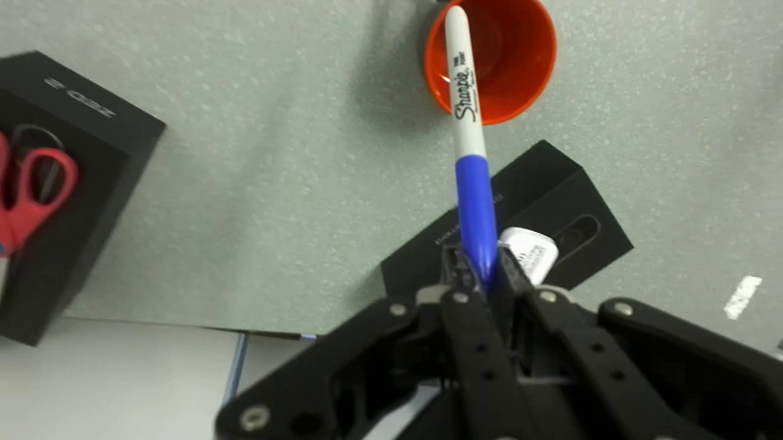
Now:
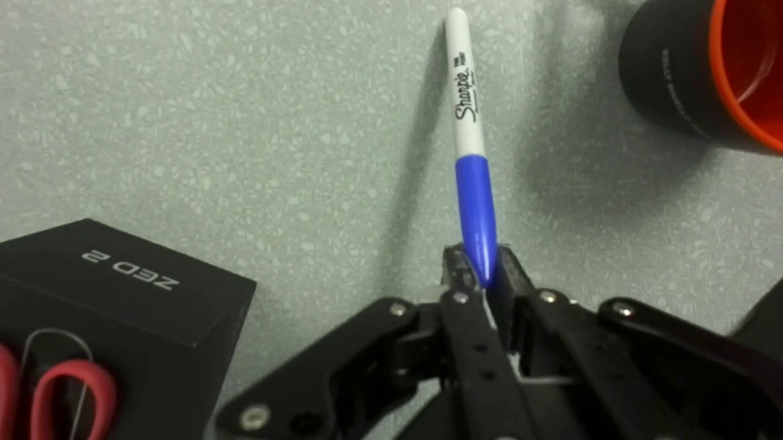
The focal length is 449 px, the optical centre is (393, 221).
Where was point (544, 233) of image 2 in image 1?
[361, 130]
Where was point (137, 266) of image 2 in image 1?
[84, 96]
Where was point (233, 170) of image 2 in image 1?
[158, 42]
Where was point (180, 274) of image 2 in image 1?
[115, 108]
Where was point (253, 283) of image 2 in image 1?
[164, 125]
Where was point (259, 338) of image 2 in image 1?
[164, 162]
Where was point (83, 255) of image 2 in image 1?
[45, 80]
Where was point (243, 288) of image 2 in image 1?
[156, 126]
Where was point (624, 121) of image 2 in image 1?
[418, 73]
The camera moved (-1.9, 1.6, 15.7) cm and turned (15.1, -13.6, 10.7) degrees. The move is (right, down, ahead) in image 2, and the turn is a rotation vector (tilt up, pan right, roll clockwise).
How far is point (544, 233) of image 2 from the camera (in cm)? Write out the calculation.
Match in image 1: (361, 130)
Lens distortion: small
With the camera's turn undone = (361, 130) rotated by (-15.1, 13.6, -10.7) degrees = (463, 247)
Disparity in x = 463 - 544 = -81 px
Pixels from centre = 463 - 393 = 70 px
Depth = (focal length * move right - pixels from centre * move ahead) / disparity = (449 * (-1.9) - 70 * 15.7) / (-81) = (-853.1 - 1099) / (-81) = -1952.1 / (-81) = 24.1 cm
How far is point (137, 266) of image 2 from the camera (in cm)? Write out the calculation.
Match in image 1: (84, 96)
Lens distortion: small
With the camera's turn undone = (84, 96) rotated by (-15.1, 13.6, -10.7) degrees = (221, 266)
Disparity in x = 221 - 137 = 84 px
Pixels from centre = 221 - 393 = -172 px
Depth = (focal length * move right - pixels from centre * move ahead) / disparity = (449 * (-1.9) - (-172) * 15.7) / 84 = (-853.1 - (-2700.4)) / 84 = 1847.3 / 84 = 22.0 cm
